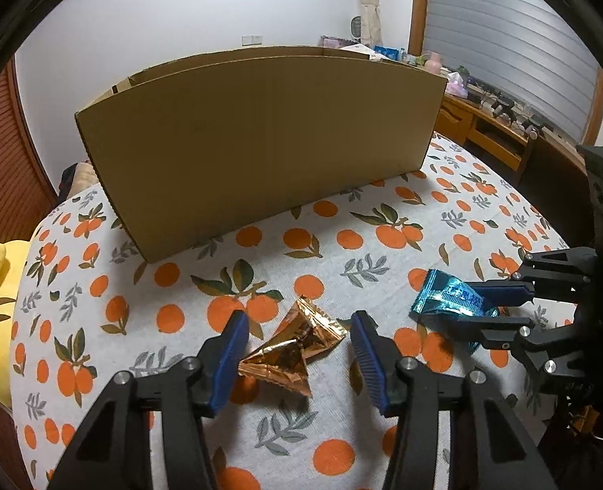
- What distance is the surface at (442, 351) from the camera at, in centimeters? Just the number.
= 12.3
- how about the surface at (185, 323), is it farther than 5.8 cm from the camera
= yes
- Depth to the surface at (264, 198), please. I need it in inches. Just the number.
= 7.0
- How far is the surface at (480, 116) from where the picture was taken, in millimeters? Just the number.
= 869
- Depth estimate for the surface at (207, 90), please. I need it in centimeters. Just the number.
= 10.0
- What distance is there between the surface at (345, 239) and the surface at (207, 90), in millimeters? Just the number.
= 138
